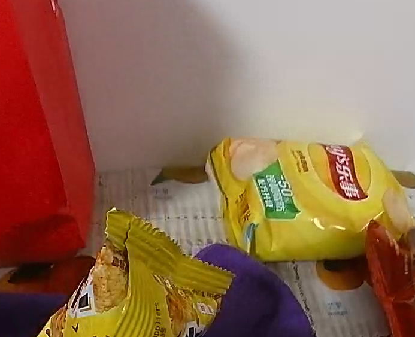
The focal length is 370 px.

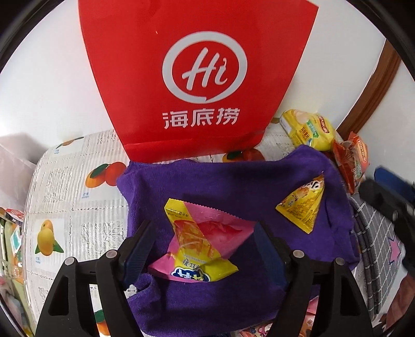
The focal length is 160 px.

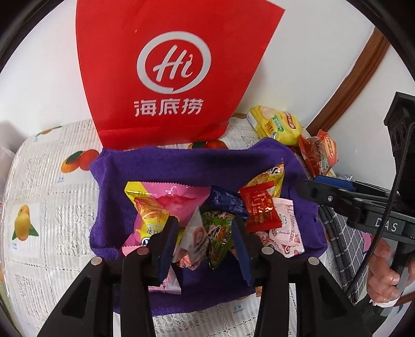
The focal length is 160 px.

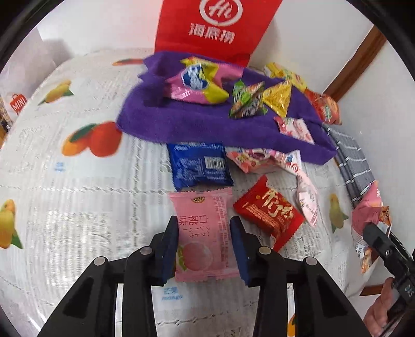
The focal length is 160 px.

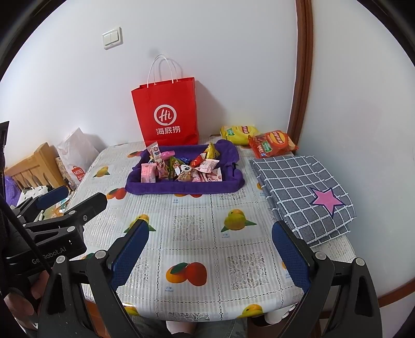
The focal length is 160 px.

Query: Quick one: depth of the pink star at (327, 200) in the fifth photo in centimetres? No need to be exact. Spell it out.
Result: Thirty-six centimetres.
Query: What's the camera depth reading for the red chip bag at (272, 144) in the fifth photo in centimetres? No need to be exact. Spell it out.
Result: Fifty-six centimetres.
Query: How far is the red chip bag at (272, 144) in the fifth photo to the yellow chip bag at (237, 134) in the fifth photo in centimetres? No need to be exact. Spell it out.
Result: Fifteen centimetres.
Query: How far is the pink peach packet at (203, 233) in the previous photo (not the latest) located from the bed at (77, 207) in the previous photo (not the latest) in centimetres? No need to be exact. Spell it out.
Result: Twelve centimetres.
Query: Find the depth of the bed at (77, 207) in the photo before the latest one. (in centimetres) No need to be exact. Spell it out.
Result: Eleven centimetres.
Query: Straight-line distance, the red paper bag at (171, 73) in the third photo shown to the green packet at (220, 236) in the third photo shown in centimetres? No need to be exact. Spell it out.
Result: Nineteen centimetres.
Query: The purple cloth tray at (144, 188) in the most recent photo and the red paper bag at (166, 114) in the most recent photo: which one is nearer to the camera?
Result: The purple cloth tray.
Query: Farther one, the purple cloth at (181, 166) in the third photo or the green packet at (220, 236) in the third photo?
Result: The purple cloth.
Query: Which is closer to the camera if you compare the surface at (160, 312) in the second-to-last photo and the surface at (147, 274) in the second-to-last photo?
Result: The surface at (147, 274) in the second-to-last photo.
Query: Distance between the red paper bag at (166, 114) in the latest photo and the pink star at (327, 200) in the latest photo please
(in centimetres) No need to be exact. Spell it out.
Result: Sixty centimetres.
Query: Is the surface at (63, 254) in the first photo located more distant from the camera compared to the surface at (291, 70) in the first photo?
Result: No.
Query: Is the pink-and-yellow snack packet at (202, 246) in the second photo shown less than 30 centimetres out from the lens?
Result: Yes.
